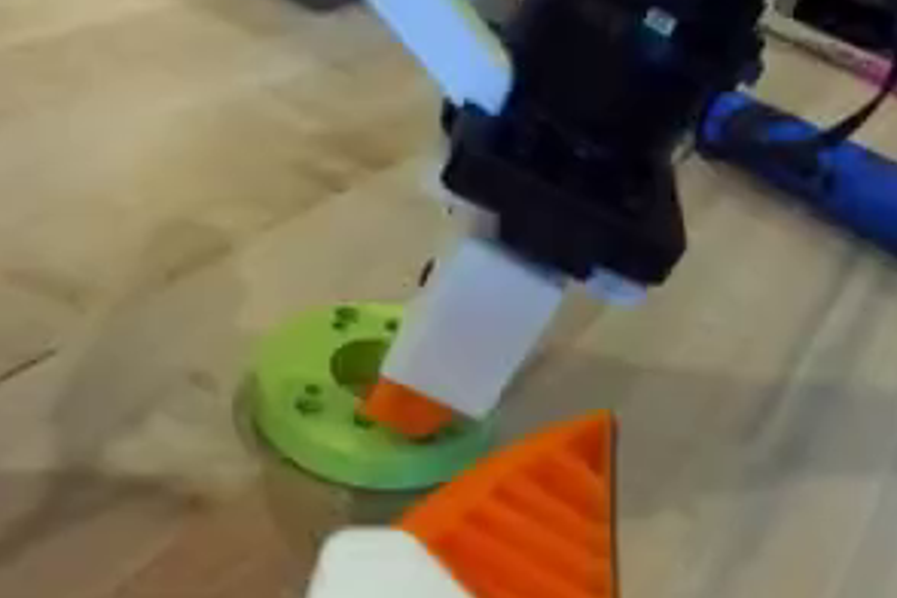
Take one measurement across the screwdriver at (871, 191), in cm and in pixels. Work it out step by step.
True span ≈ 4.4 cm
Edge pixels: (852, 230), (888, 159)
Span in pixels = sqrt((888 - 852)^2 + (230 - 159)^2) = 80 px
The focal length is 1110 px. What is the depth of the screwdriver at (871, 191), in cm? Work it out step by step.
Depth = focal length * true span / span in pixels = 1110 * 4.4 / 80 = 61.0 cm
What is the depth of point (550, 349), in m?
0.474
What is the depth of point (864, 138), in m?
0.774
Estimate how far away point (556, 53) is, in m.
0.269
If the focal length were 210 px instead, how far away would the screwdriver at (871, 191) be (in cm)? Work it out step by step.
Depth = focal length * true span / span in pixels = 210 * 4.4 / 80 = 11.6 cm
